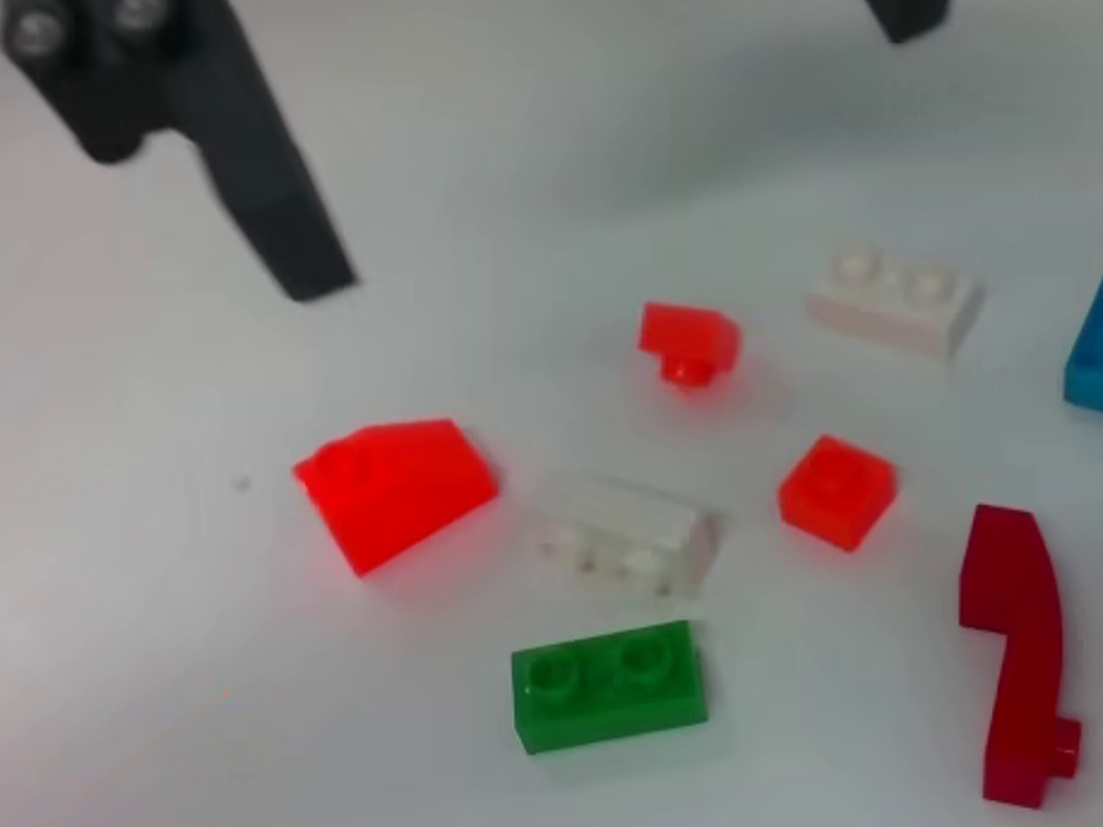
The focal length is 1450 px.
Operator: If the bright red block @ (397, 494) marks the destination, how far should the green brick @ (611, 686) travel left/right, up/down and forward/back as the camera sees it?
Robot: 4.1 centimeters to the left, 3.2 centimeters up, 2.6 centimeters forward.
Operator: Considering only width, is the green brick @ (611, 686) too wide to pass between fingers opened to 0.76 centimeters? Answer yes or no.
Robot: Yes.
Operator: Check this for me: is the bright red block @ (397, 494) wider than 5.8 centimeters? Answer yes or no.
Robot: No.
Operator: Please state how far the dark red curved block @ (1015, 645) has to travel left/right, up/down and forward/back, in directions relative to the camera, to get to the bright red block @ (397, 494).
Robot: 10.6 centimeters to the left, 2.5 centimeters up, 3.6 centimeters forward.
